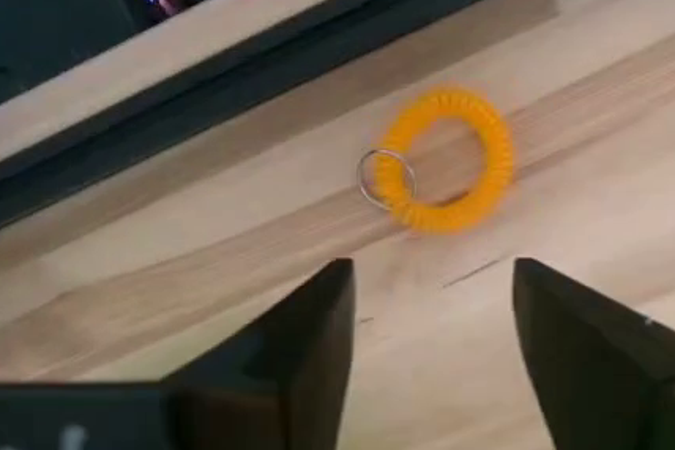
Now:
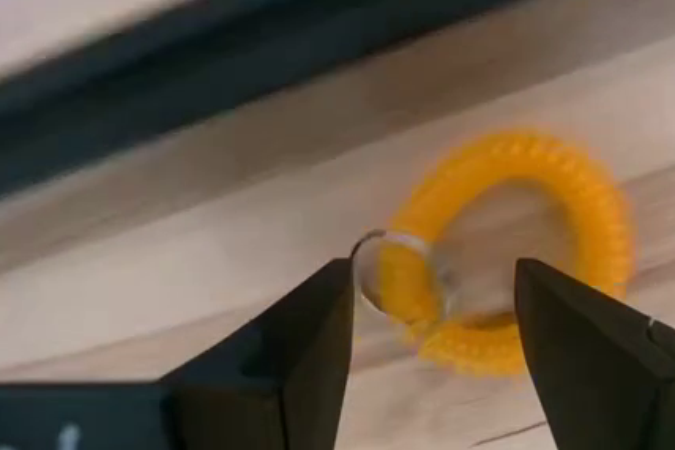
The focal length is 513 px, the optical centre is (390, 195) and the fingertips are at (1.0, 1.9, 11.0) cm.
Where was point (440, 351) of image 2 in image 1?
[415, 223]
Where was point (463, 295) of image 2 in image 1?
[426, 188]
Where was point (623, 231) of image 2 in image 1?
[508, 146]
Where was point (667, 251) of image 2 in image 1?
[537, 153]
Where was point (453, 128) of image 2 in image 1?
[413, 93]
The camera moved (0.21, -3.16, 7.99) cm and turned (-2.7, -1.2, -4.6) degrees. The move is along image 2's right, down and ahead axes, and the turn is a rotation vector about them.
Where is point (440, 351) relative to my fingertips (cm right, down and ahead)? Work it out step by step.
In image 1: (415, 223)
Lens distortion: small
Corrected for the turn = (415, 223) rotated by (2.7, 1.2, 4.6) degrees = (424, 201)
Parallax in y = 201 - 351 = -150 px
Pixels from centre = 201 - 195 = 6 px
Depth = (focal length * move down - pixels from centre * move ahead) / parallax = (513 * (-3.16) - 6 * 7.99) / (-150) = (-1621.08 - 47.94) / (-150) = -1669.02 / (-150) = 11.1 cm
Right of the camera = (x - centre x) * depth / focal length = (440 - 390) * 11.1 / 513 = 1.1 cm
Down from the camera = (y - centre y) * depth / focal length = (351 - 195) * 11.1 / 513 = 3.4 cm
From the fingertips = (right, down, depth) - fingertips = (1.1, 3.4, 11.1) - (1.0, 1.9, 11.0) = (0.1, 1.5, 0.1) cm
Would the fingertips close on that exact spot? maybe
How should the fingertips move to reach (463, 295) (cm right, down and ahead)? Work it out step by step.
In image 1: (426, 188)
Lens distortion: small
Corrected for the turn = (426, 188) rotated by (2.7, 1.2, 4.6) degrees = (438, 167)
Parallax in y = 167 - 295 = -128 px
Pixels from centre = 167 - 195 = -28 px
Depth = (focal length * move down - pixels from centre * move ahead) / parallax = (513 * (-3.16) - (-28) * 7.99) / (-128) = (-1621.08 - (-223.72)) / (-128) = -1397.36 / (-128) = 10.9 cm
Right of the camera = (x - centre x) * depth / focal length = (463 - 390) * 10.9 / 513 = 1.6 cm
Down from the camera = (y - centre y) * depth / focal length = (295 - 195) * 10.9 / 513 = 2.1 cm
From the fingertips = (right, down, depth) - fingertips = (1.6, 2.1, 10.9) - (1.0, 1.9, 11.0) = (0.6, 0.2, -0.1) cm
Would the fingertips close on that exact spot? yes
